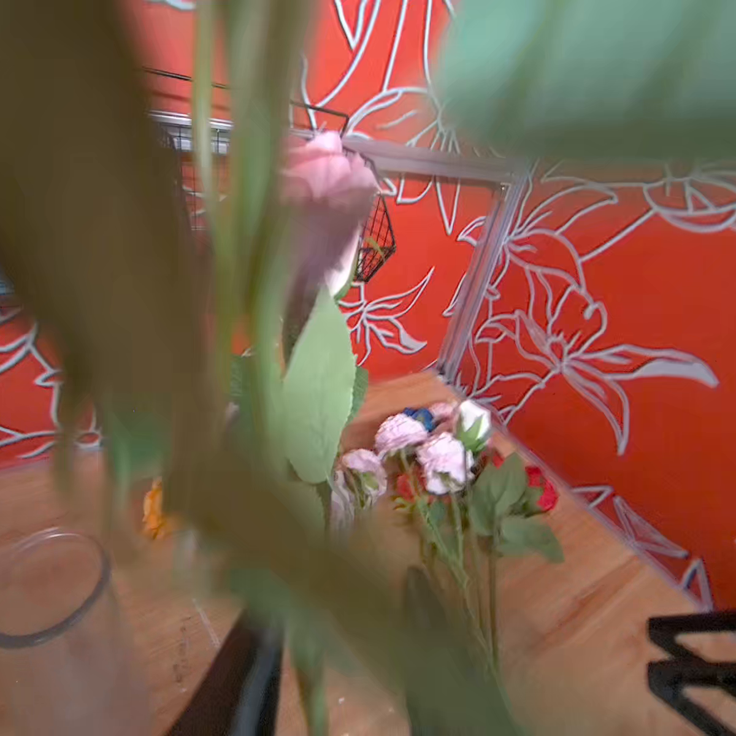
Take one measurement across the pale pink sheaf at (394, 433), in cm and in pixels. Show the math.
Real span ≈ 7.0 cm
Opposite edges: (374, 442), (421, 423)
Apparent span = √((421 - 374)² + (442 - 423)²) = 51 px
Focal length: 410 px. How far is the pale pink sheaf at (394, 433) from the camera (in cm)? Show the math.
Distance = focal length · real span / apparent span = 410 · 7.0 / 51 = 56.3 cm
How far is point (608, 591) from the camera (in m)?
0.530
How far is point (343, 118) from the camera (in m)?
0.537
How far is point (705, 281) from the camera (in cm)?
54.3
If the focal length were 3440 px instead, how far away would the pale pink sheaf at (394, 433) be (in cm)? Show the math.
Distance = focal length · real span / apparent span = 3440 · 7.0 / 51 = 472.2 cm
